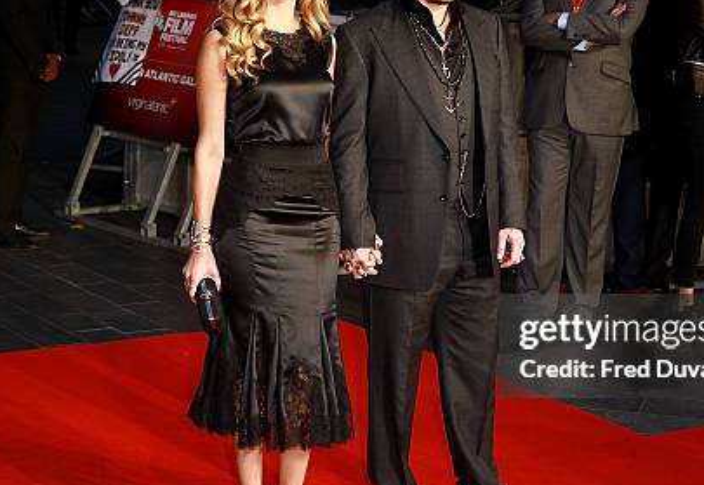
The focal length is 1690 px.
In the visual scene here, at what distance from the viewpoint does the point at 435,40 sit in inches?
193

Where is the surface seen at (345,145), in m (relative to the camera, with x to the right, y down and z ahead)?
(-0.02, -0.28, 4.81)

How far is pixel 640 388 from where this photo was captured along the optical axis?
6819 millimetres

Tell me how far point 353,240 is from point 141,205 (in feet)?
19.2

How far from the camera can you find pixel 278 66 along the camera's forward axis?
181 inches

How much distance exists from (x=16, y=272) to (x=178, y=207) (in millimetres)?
1584

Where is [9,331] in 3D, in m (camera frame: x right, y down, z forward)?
(-1.51, 0.39, 7.53)

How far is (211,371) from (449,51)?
115cm

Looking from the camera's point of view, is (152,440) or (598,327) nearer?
(152,440)

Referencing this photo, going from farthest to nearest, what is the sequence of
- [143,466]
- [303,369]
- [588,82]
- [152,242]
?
[152,242]
[588,82]
[143,466]
[303,369]

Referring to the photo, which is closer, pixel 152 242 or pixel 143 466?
pixel 143 466

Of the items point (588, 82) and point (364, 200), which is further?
point (588, 82)

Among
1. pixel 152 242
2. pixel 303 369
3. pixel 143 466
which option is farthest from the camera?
pixel 152 242

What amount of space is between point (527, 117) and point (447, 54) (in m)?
2.78

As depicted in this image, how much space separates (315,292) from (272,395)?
0.31 metres

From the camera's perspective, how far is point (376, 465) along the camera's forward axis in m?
4.96

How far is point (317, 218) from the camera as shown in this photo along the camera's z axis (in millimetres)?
4696

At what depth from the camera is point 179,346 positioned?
24.0 feet

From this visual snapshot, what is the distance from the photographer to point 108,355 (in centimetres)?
713

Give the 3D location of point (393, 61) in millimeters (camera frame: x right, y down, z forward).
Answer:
(120, -519, 4849)

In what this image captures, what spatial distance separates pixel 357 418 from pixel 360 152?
1.72m

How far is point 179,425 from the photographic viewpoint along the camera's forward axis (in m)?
6.17

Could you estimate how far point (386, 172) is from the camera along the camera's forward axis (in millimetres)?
4884
